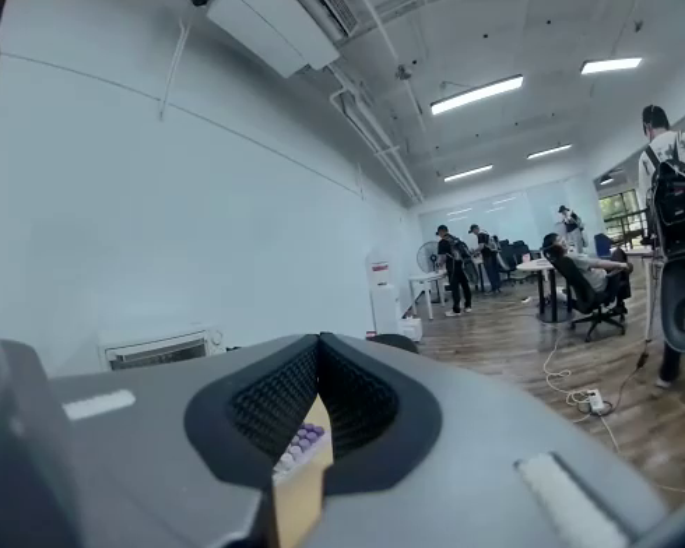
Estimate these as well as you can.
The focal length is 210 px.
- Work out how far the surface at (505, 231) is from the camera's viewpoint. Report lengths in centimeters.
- ~459.7 centimeters.
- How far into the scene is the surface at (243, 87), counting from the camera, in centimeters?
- ~112.3 centimeters.
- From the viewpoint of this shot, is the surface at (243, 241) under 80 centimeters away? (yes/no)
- No.
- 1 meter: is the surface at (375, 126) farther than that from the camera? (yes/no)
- Yes.
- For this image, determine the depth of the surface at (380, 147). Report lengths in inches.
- ~107.7 inches.
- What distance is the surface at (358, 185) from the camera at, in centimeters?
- ~288.5 centimeters.
